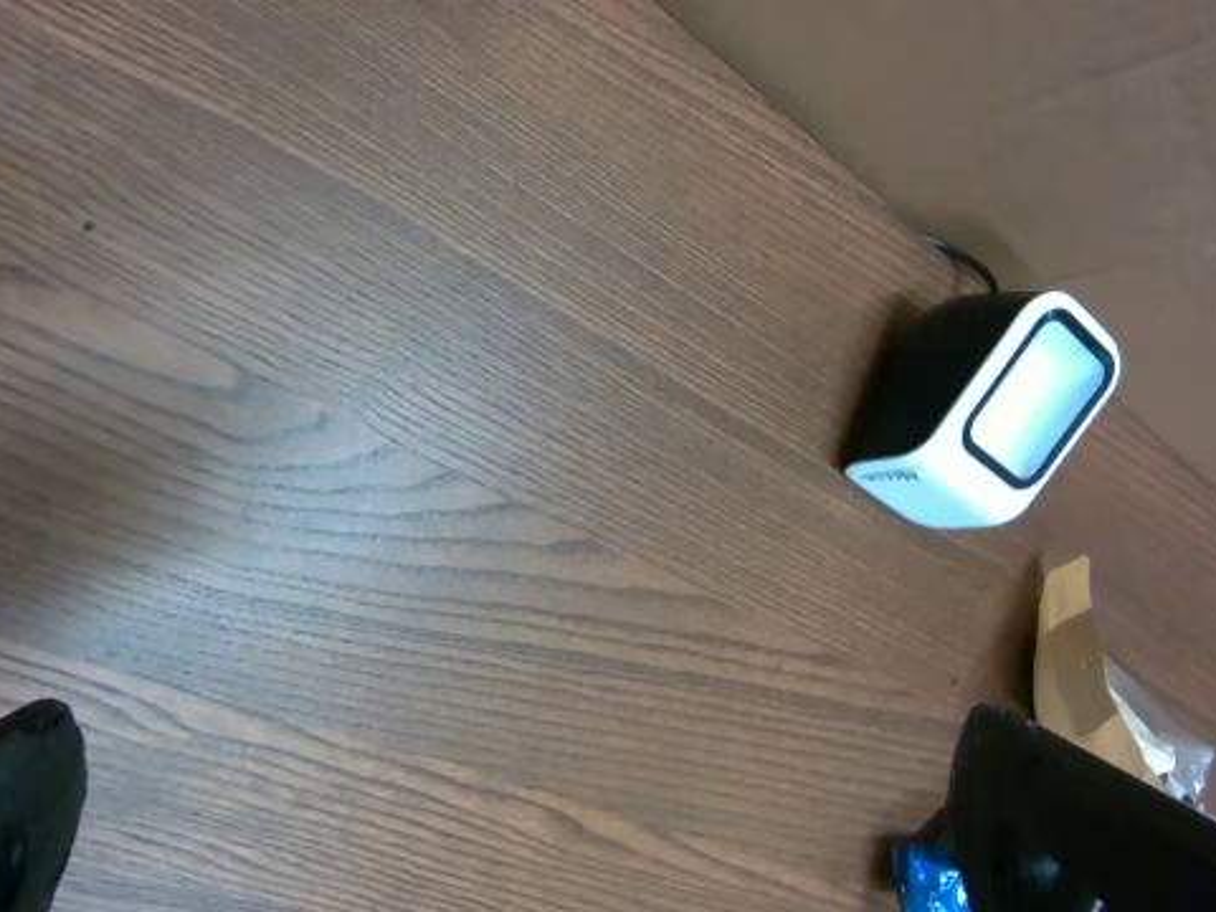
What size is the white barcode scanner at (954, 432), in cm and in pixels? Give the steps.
Actual span ≈ 13.9 cm
Edge pixels: (897, 510), (1058, 292)
Span in pixels = √((1058 − 897)² + (510 − 292)²) = 271 px
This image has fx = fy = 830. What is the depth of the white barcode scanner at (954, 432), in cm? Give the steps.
Depth = focal length × actual span ÷ span in pixels = 830 × 13.9 ÷ 271 = 42.6 cm
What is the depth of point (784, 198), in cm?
44.7
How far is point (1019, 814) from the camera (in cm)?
8.0
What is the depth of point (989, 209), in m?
0.462
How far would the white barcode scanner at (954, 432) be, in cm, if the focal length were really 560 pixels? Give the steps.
Depth = focal length × actual span ÷ span in pixels = 560 × 13.9 ÷ 271 = 28.7 cm
